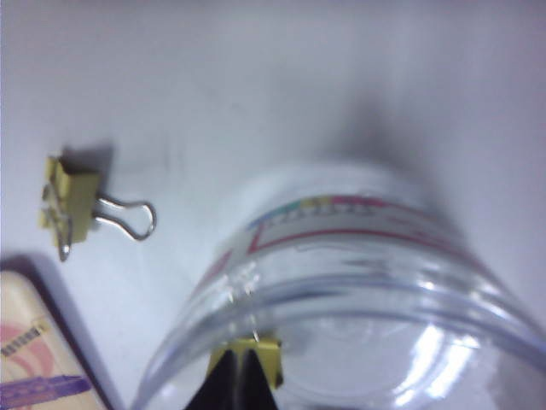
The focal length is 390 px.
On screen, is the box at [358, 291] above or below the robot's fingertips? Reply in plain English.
The box at [358, 291] appears above the robot's fingertips in the image.
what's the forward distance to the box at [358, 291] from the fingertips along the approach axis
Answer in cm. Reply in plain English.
To be level with the box at [358, 291], the gripper must still advance 2.3 centimeters.
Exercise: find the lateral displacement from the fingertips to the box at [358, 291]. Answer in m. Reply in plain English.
Lining my fingers up with the box at [358, 291] takes a sideways move of 0.032 meters right.
